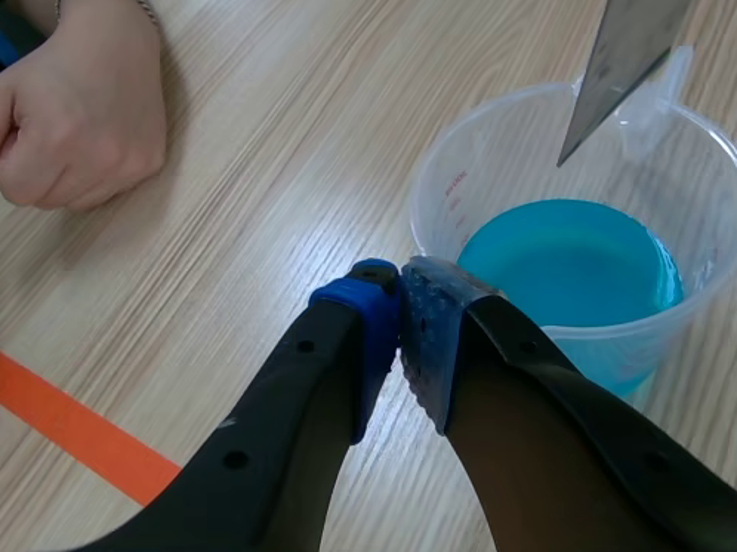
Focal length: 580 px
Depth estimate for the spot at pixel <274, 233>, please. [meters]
0.299
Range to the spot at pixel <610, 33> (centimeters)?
9.7
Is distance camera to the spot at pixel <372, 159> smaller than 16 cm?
No
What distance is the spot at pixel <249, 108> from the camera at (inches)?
14.1
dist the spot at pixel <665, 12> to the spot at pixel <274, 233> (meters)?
0.218
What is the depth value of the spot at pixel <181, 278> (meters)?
0.296
